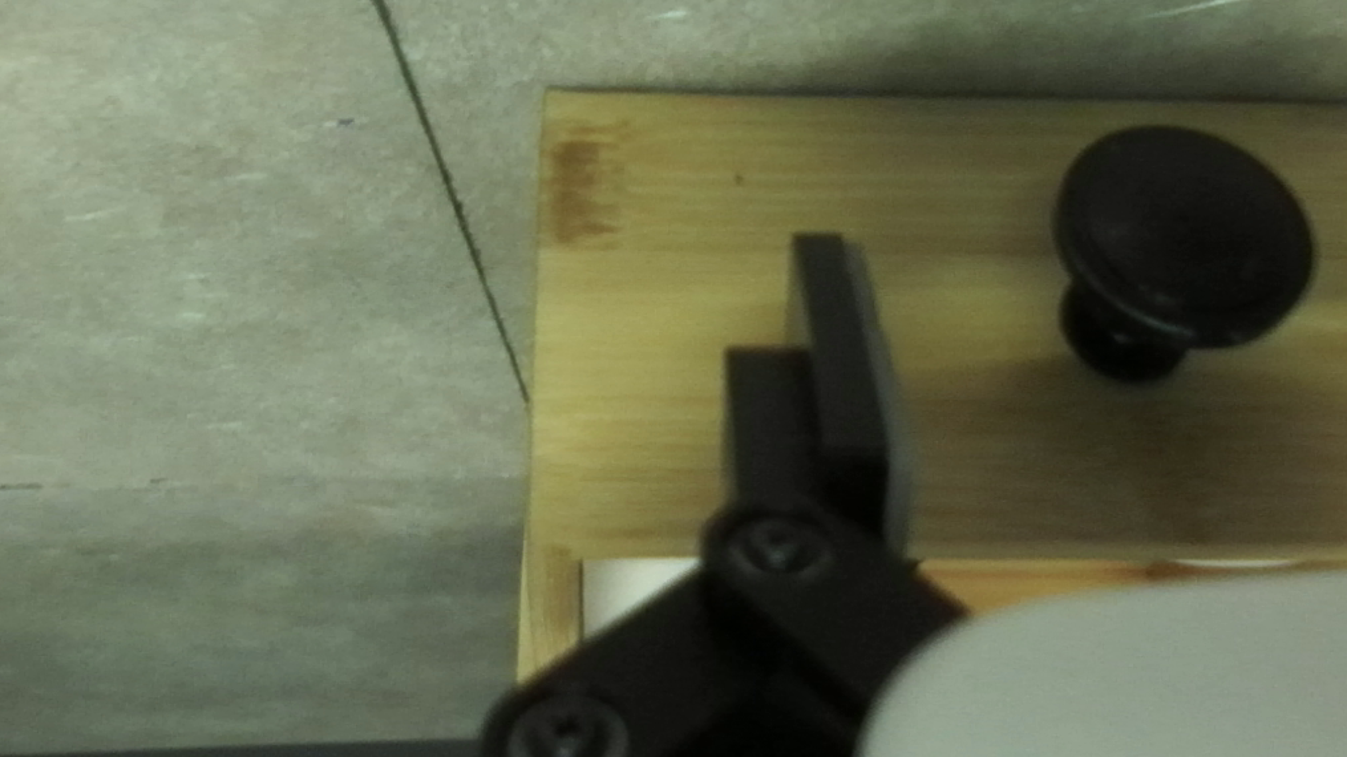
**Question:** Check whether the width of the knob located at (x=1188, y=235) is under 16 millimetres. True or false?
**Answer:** False.

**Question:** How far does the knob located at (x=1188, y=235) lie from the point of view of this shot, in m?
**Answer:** 0.166 metres.

